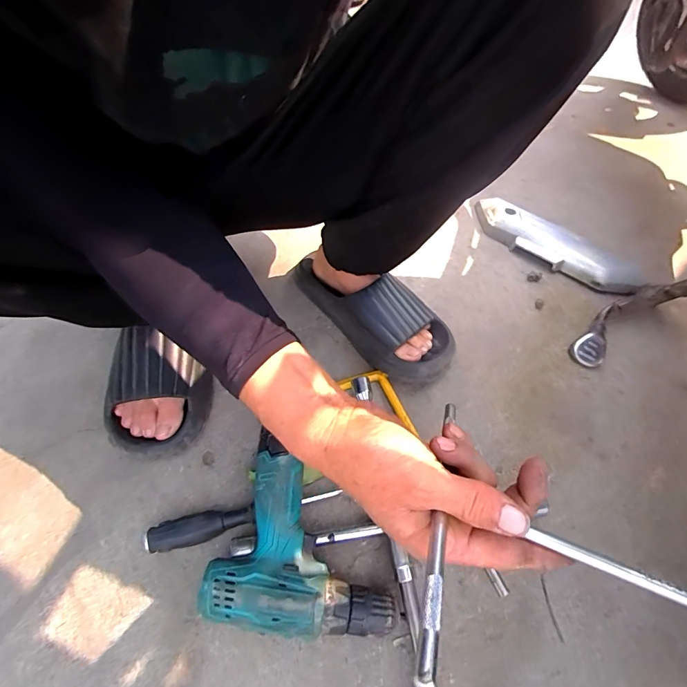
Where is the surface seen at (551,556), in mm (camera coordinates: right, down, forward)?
(119, 123, 224)

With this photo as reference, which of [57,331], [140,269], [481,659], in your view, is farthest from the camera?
[57,331]

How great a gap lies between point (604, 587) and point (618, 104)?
48.20 inches

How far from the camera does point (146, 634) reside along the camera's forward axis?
371 millimetres

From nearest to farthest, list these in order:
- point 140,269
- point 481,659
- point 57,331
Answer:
point 140,269, point 481,659, point 57,331

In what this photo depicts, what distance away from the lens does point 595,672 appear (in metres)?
0.37

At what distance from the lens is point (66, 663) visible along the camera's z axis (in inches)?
14.06

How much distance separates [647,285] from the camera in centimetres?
62.2

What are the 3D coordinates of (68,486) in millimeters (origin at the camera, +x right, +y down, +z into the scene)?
(-315, 164, 448)

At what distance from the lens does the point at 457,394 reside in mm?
543

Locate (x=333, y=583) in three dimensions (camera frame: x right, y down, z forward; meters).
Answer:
(-0.009, 0.227, 0.369)

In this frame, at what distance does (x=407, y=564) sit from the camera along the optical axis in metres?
0.39

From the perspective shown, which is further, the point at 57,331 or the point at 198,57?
the point at 57,331

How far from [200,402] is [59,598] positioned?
0.748ft

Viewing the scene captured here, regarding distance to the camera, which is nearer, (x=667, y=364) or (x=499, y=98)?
(x=499, y=98)

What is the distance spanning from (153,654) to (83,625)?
75mm

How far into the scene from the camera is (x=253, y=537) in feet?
1.33

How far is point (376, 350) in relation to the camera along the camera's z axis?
0.54 m

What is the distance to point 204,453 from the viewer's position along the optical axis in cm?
47.5

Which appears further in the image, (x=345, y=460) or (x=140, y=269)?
(x=140, y=269)

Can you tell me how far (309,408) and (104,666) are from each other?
1.095 feet

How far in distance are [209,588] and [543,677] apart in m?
0.32

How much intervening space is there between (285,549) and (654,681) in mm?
370
